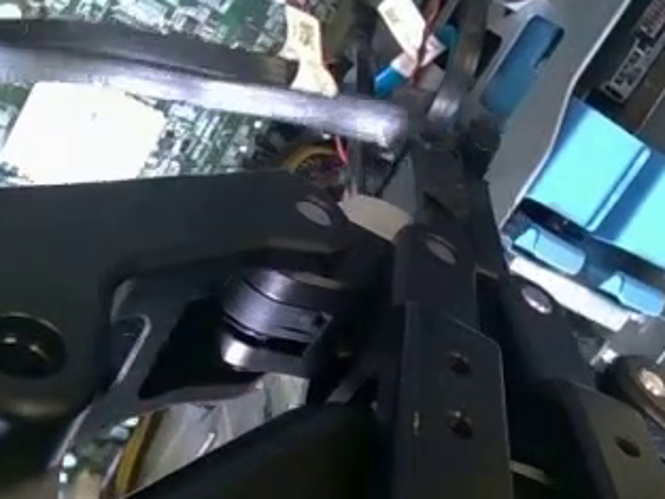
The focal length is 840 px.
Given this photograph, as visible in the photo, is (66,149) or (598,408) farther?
(66,149)

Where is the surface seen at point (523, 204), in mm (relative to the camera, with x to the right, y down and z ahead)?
(49, -12, 213)

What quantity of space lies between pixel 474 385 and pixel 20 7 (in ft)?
0.814

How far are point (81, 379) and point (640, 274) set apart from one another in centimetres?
18.5

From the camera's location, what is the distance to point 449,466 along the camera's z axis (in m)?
0.077

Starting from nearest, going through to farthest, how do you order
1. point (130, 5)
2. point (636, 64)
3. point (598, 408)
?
point (598, 408) → point (636, 64) → point (130, 5)

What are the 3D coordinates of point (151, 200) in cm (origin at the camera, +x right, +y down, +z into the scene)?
(-2.1, -0.6, 10.0)

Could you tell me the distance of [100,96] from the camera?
0.299m

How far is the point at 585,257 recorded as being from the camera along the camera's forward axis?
0.224 metres

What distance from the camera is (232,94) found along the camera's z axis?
0.165 meters

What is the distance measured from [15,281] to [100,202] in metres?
0.018

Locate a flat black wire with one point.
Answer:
(196,81)

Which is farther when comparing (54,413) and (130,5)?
(130,5)

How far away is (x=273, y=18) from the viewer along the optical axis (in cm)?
30.4

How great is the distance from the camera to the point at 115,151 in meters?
0.309

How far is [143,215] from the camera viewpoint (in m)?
0.096

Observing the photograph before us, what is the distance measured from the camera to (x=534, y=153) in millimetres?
204
